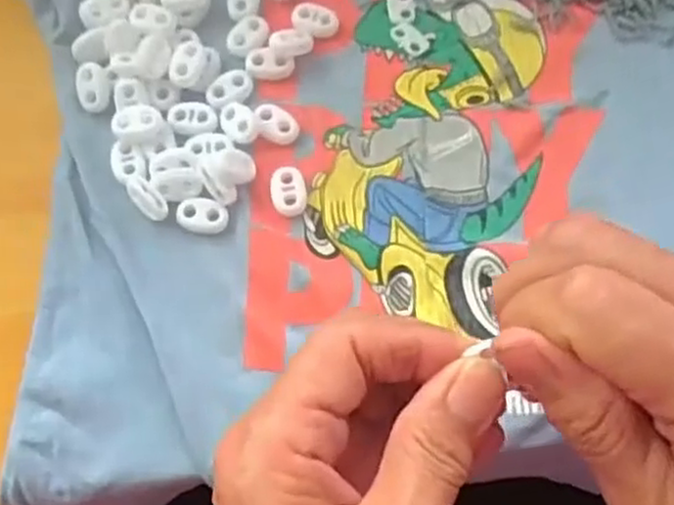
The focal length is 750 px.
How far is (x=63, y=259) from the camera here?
31.7cm

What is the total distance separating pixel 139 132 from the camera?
0.327m

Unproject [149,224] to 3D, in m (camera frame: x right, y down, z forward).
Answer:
(-0.082, -0.012, 0.321)

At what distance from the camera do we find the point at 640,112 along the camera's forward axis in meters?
0.343

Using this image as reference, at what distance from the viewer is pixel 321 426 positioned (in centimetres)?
19.9

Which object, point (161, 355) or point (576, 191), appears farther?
point (576, 191)

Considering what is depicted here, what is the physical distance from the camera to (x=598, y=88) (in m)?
0.350

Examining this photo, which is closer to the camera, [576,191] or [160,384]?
[160,384]

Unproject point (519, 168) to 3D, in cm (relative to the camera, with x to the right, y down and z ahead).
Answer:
(8.0, -3.7, 33.5)

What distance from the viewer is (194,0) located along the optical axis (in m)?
0.349

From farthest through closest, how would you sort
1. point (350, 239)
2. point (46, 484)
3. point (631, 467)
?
point (350, 239) > point (46, 484) > point (631, 467)

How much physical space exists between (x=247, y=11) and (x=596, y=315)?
23.8 cm

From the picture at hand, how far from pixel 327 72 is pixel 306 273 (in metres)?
0.099

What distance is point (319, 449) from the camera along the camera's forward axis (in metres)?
0.197

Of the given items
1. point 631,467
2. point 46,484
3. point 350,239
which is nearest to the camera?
point 631,467

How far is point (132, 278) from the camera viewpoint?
0.312 meters

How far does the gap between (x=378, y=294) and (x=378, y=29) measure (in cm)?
12.9

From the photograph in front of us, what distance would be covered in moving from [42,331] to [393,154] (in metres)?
0.170

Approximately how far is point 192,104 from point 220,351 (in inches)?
4.52

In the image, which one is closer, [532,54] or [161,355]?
[161,355]

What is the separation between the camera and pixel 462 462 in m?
0.202

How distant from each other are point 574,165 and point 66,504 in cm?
25.7

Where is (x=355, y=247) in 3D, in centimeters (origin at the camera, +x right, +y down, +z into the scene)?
(0.8, -0.2, 32.1)
